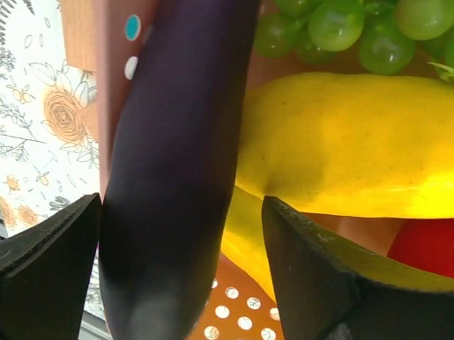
<question>To crop this photo so the yellow mango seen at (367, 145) stays in but the eggplant is cut off, which side should I trim from, left or right?
A) left B) right</question>
<answer>A) left</answer>
<question>Which would be the incorrect pick if the instruction was 'take the one on the left in this view', the yellow mango or the eggplant?
A) the yellow mango B) the eggplant</question>
<answer>A) the yellow mango</answer>
